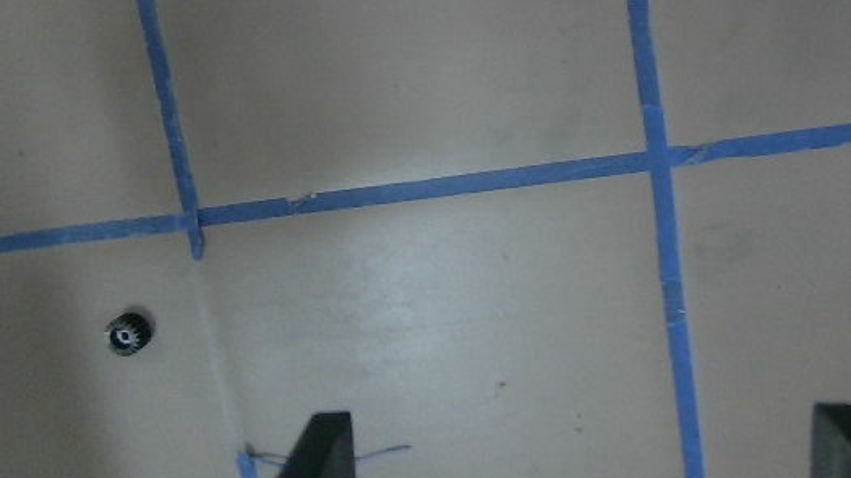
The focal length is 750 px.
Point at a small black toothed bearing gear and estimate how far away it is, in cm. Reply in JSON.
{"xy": [127, 334], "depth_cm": 41.4}
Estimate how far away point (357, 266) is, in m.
0.394
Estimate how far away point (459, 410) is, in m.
0.403
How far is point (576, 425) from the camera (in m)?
0.396
